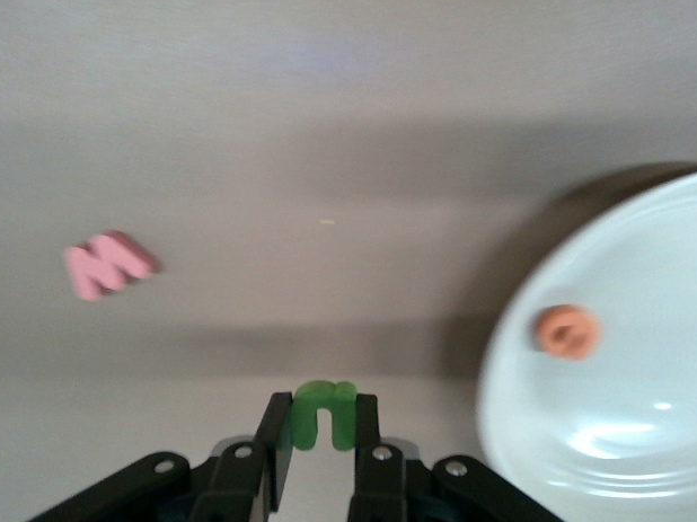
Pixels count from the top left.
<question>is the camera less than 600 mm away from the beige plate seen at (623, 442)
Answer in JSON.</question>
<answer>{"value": true}</answer>
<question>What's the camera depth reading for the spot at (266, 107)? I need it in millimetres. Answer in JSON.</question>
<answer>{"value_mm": 175}</answer>
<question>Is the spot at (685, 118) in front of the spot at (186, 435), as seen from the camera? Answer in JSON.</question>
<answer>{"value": true}</answer>
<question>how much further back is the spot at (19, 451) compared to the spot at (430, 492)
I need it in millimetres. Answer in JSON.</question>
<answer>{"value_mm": 132}</answer>
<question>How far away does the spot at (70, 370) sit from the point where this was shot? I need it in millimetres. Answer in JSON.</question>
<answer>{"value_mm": 221}</answer>
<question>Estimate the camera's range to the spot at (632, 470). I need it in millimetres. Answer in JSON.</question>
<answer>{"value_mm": 231}</answer>
